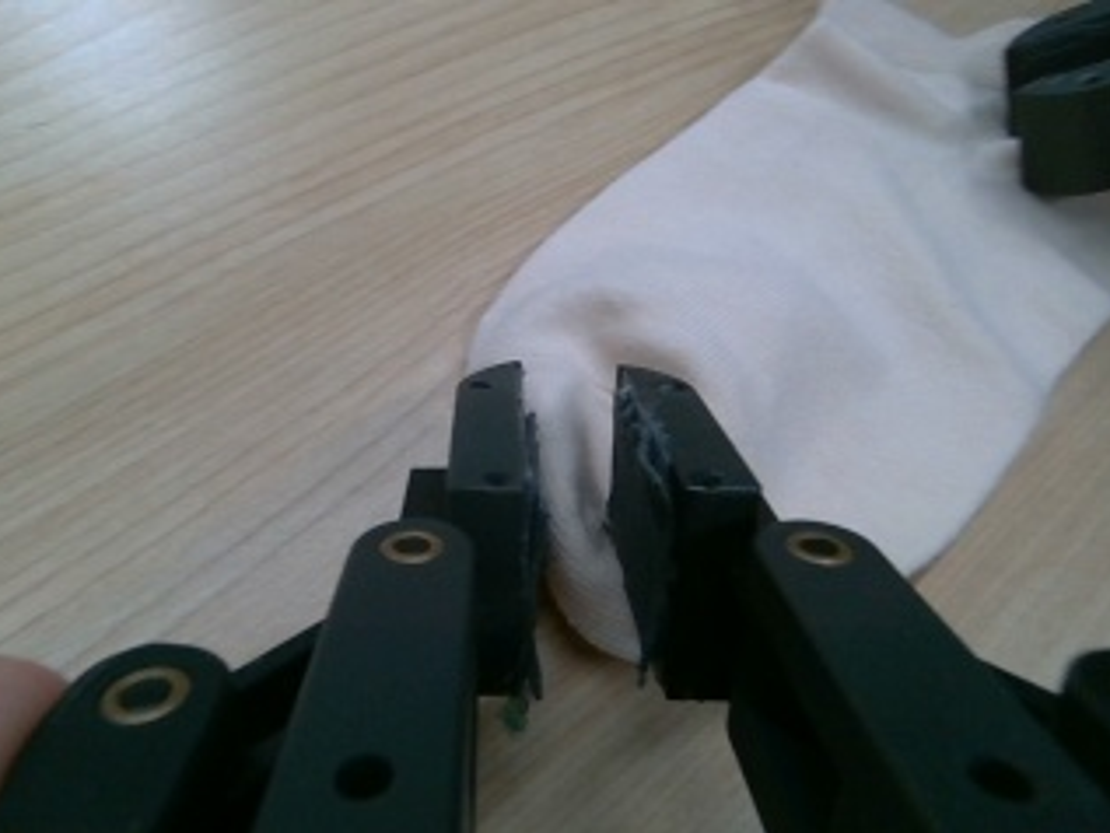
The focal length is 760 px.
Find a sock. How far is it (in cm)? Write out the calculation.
Position in the image: (821, 264)
Endpoints: (659, 151), (993, 485)
Span in pixels = √((993 − 659)² + (485 − 151)²) = 472 px
Physical span ≈ 8.1 cm
Depth = focal length × physical span ÷ span in pixels = 760 × 8.1 ÷ 472 = 13.0 cm
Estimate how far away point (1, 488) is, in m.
0.099
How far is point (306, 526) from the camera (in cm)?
10.3
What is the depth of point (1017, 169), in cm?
15.4
